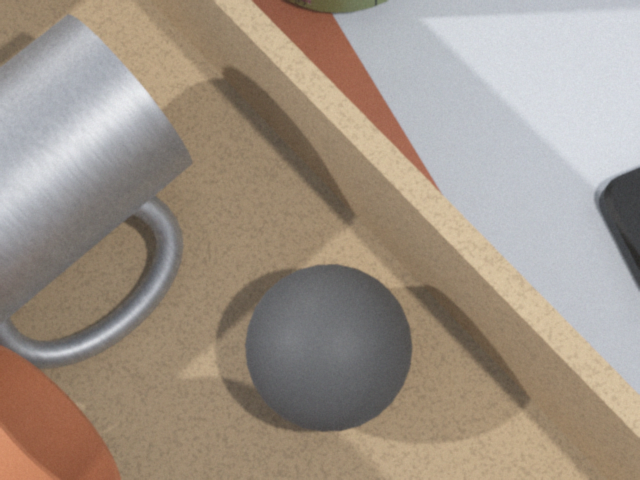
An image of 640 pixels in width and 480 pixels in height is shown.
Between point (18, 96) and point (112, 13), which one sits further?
point (112, 13)

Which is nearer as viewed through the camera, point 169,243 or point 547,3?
point 169,243

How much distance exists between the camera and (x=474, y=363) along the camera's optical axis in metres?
0.390

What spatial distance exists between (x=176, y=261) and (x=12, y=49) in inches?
4.54

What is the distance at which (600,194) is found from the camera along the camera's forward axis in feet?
1.349

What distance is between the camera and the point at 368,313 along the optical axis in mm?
342

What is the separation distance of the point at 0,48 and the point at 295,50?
0.475 feet

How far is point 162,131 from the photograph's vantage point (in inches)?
13.61

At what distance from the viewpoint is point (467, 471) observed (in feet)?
1.246

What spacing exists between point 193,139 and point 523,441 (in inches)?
6.62

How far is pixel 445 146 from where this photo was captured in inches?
16.42

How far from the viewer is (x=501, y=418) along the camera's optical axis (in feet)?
1.262

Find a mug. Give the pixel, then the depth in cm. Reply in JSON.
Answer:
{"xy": [79, 181], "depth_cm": 33.7}

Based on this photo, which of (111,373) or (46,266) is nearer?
(46,266)

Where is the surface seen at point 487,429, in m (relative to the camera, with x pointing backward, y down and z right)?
(-0.384, 0.068, 0.060)

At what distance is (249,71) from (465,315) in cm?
11.5

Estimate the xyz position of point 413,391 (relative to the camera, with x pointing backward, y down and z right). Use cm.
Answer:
(-38.8, 5.5, 3.4)

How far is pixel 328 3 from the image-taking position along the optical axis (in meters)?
0.418
